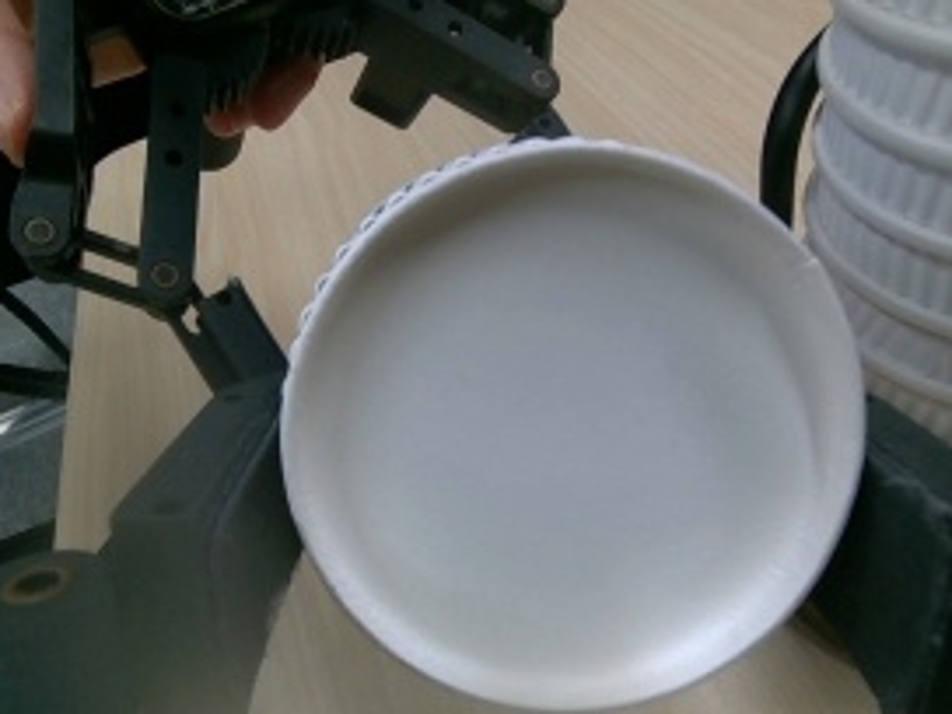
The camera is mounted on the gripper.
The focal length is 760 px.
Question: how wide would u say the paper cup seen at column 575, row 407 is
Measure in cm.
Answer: 6

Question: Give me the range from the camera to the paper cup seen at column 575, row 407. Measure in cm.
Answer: 8

